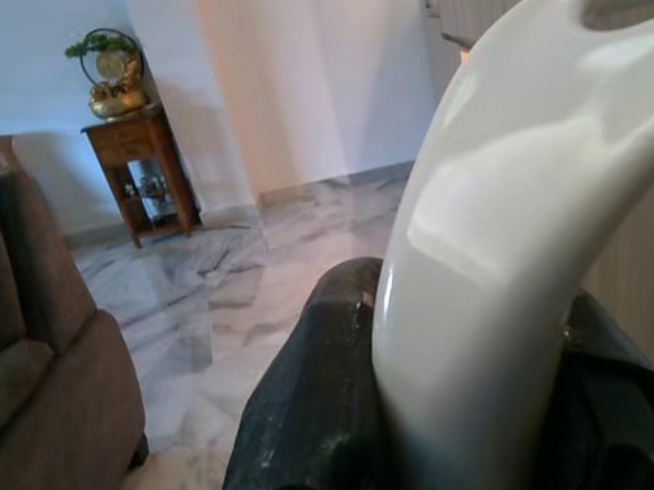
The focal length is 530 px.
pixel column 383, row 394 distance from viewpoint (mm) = 60
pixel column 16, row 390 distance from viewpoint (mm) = 948
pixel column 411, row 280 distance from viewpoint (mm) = 58
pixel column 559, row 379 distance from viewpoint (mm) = 60
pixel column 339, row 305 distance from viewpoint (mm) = 68
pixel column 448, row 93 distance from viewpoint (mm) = 66
